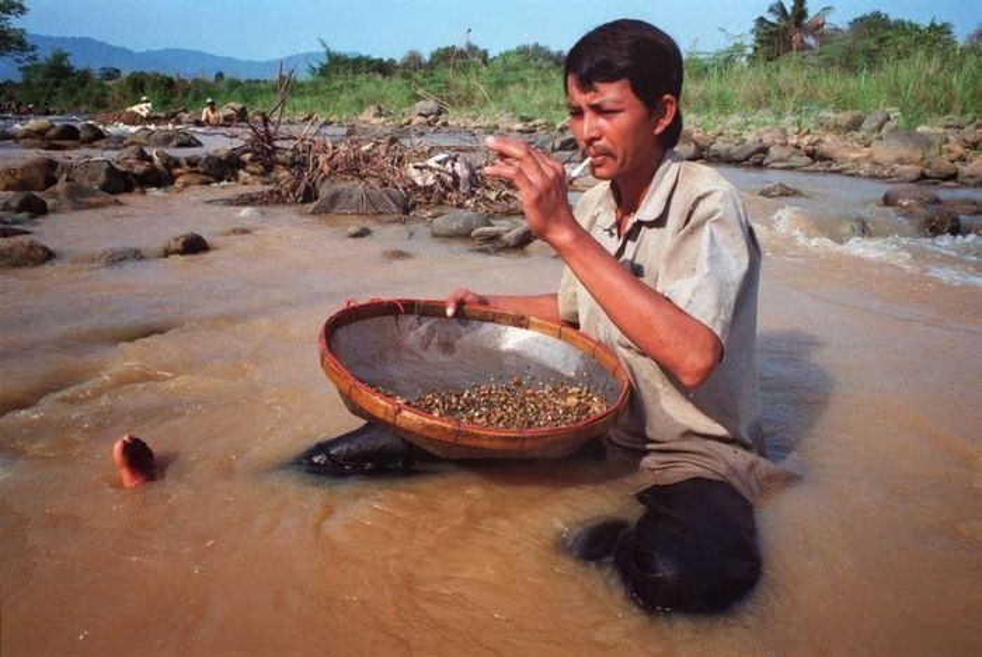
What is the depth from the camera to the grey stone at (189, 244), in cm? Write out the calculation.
Opposite edges: (162, 249), (209, 244)
True span parallel to the image plane ≈ 29.3 cm
Apparent span = √((209 - 162)² + (249 - 244)²) = 47 px
Focal length ≈ 700 px
Depth = focal length · true span / apparent span = 700 · 29.3 / 47 = 436.4 cm
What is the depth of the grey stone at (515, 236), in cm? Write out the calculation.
Opposite edges: (502, 247), (531, 229)
True span parallel to the image plane ≈ 23.7 cm
Apparent span = √((531 - 502)² + (247 - 229)²) = 34 px
Depth = focal length · true span / apparent span = 700 · 23.7 / 34 = 487.9 cm
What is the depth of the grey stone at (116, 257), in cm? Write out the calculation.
Opposite edges: (93, 260), (142, 251)
True span parallel to the image plane ≈ 29.4 cm
Apparent span = √((142 - 93)² + (260 - 251)²) = 50 px
Depth = focal length · true span / apparent span = 700 · 29.4 / 50 = 411.6 cm
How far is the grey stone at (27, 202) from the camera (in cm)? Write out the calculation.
Opposite edges: (0, 204), (47, 204)
True span parallel to the image plane ≈ 37.4 cm
Apparent span = 47 - 0 = 47 px
Depth = focal length · true span / apparent span = 700 · 37.4 / 47 = 557.0 cm
